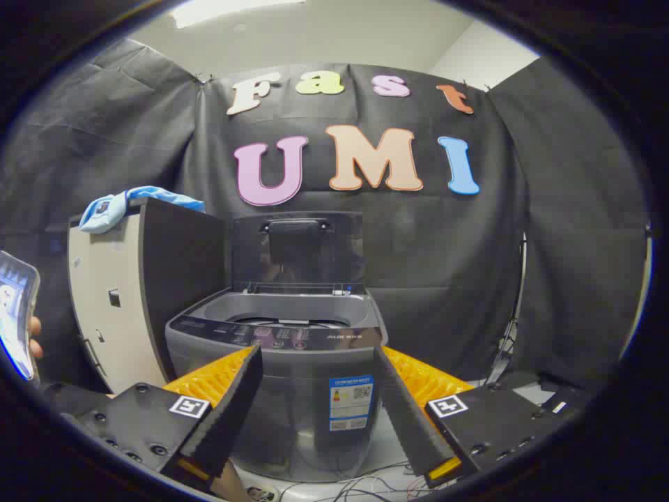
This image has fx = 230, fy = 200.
Between the point at (166, 173) and the point at (134, 280), which is nearer the lens?
A) the point at (166, 173)
B) the point at (134, 280)
Answer: B)
What is the Euclidean distance between the point at (319, 105) and the point at (393, 249)?
A) 741 millimetres
B) 168 millimetres
C) 353 millimetres
Answer: A)
From the camera, how far is the point at (424, 292)?
A) 357 millimetres
B) 166 millimetres
C) 78 millimetres
D) 765 millimetres
Answer: D)
